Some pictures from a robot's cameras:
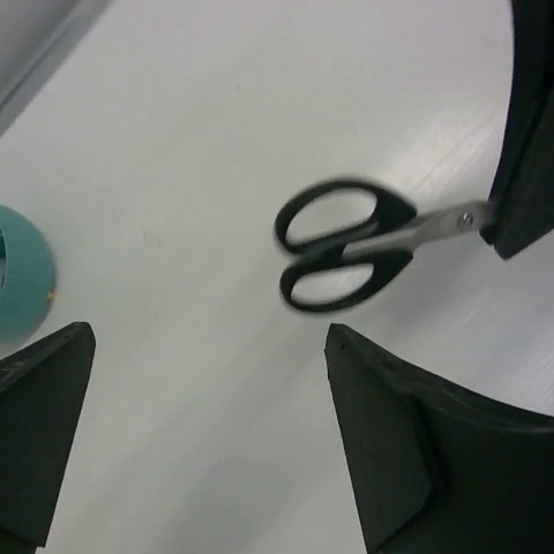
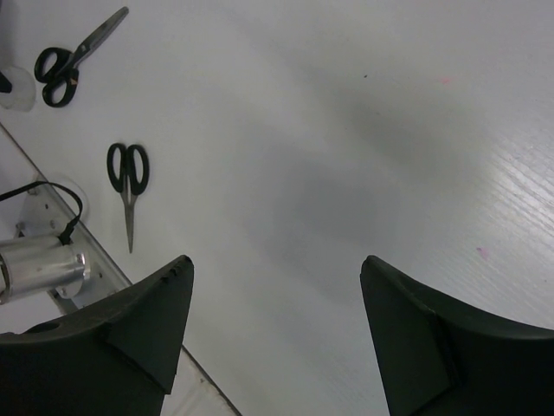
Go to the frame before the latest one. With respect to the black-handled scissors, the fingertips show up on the left side of the frame.
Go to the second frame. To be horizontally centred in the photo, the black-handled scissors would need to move right.
